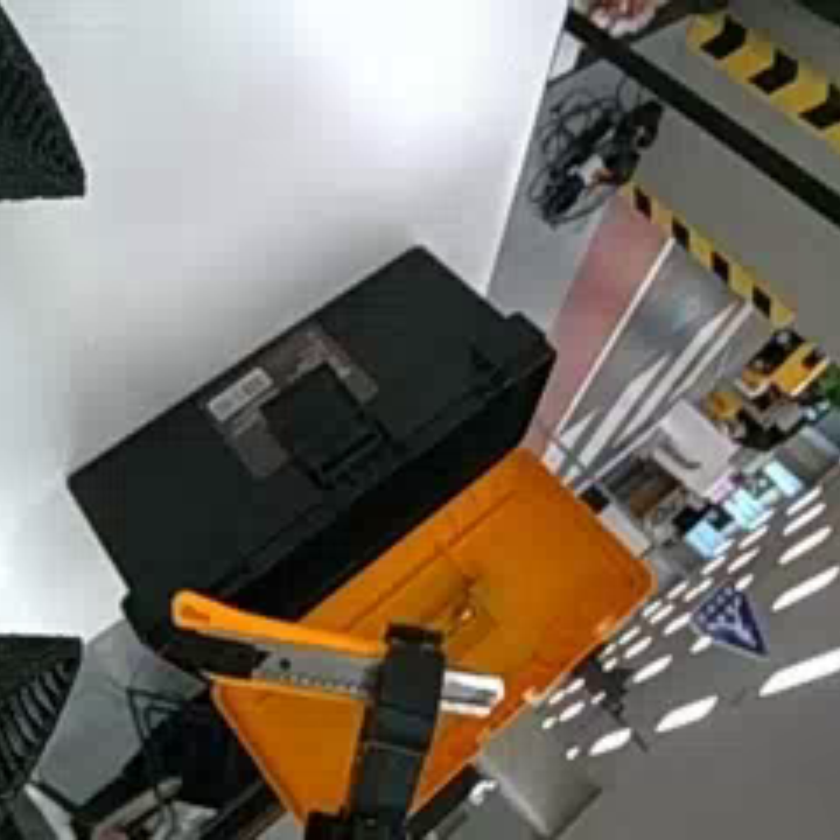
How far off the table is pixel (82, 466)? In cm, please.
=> 0.0
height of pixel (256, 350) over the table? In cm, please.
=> 0.0
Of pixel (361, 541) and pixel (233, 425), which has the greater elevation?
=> pixel (361, 541)
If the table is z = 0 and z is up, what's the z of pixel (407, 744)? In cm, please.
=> 28.8
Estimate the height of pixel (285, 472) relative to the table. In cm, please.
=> 9.9
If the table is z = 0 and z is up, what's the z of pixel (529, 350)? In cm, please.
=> 13.5
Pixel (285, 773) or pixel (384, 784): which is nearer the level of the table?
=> pixel (285, 773)
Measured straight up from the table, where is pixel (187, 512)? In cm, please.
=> 8.1
